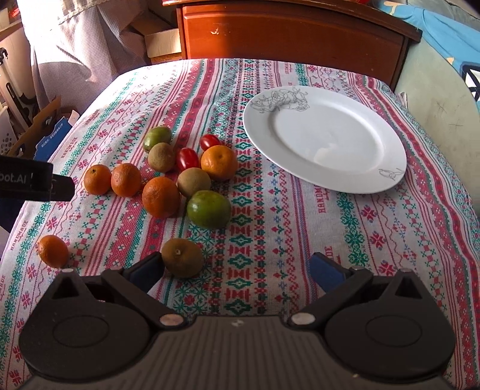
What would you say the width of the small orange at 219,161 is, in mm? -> approx. 33 mm
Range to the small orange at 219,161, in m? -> approx. 0.187 m
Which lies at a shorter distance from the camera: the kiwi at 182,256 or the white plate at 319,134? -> the kiwi
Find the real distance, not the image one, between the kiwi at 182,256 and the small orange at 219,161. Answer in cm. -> approx. 8.7 cm
